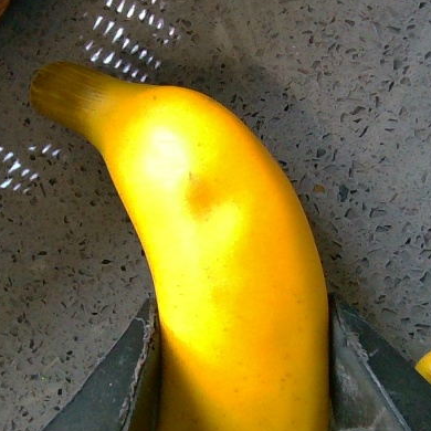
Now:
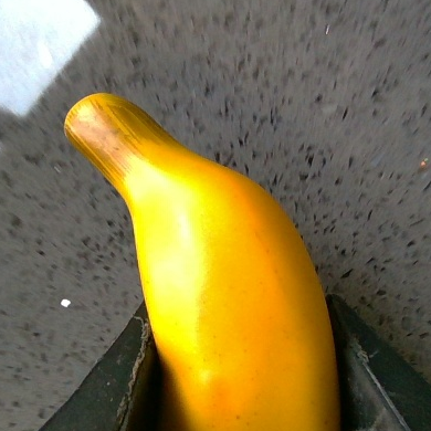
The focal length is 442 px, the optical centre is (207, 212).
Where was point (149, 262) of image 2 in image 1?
moved
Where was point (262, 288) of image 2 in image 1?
moved
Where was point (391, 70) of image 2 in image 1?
out of view
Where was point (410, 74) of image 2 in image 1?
out of view
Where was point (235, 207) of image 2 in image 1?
moved
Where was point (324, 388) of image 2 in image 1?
on the gripper
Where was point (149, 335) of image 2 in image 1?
on the gripper
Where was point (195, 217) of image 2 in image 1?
moved
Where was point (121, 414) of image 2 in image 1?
on the gripper
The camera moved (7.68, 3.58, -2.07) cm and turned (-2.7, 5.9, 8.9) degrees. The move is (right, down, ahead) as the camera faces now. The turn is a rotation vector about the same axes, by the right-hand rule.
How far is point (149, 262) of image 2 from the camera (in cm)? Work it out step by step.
Match in image 1: it moved, so can't triangulate
Estimated depth: about 8.5 cm
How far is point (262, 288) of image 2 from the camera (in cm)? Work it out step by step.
Match in image 1: it moved, so can't triangulate
Estimated depth: about 7.6 cm
